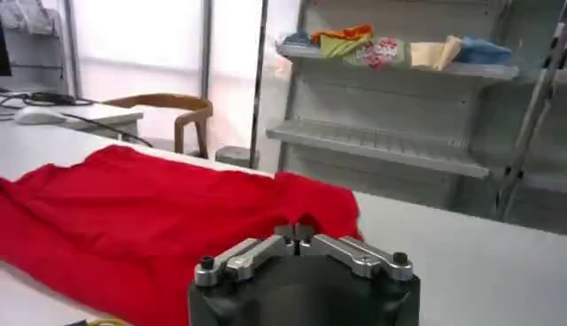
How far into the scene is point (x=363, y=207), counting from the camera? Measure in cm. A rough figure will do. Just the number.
50
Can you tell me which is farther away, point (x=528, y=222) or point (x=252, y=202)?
point (x=528, y=222)
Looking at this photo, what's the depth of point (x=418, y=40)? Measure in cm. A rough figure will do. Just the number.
138
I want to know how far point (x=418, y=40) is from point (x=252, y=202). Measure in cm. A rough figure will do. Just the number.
132
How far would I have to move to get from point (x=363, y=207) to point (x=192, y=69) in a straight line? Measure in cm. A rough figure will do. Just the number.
190
